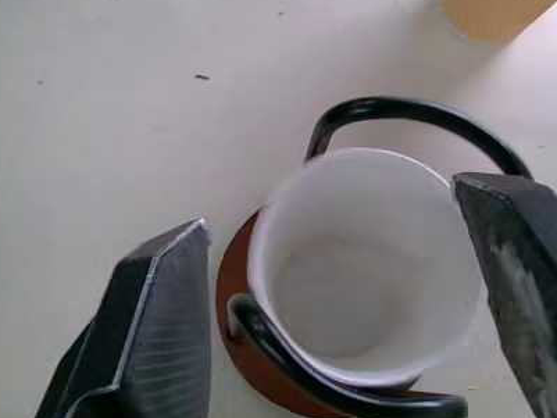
### I want to know how far pixel (109, 233) is from the camera. (Unit: centimetres) Format: JSON
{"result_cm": 24.2}

### What is the distance between the camera and pixel (63, 27)? (Unit: centimetres) Format: JSON
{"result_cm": 26.7}

### Which sits closer to the camera, pixel (59, 56) or pixel (132, 293), in this frame? Format: JSON
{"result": "pixel (132, 293)"}

### depth of pixel (364, 272)
(Unit: centimetres) Format: JSON
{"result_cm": 24.6}

### How far is pixel (204, 149) from me, looking through this camera? (Unit: centimetres) Format: JSON
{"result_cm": 26.1}

### What distance is pixel (107, 210) from the camera at? (Unit: centimetres) Format: JSON
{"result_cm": 24.5}

### In the actual world, pixel (109, 233) is how far from pixel (204, 149)? (Unit: centimetres) Format: JSON
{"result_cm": 5.9}

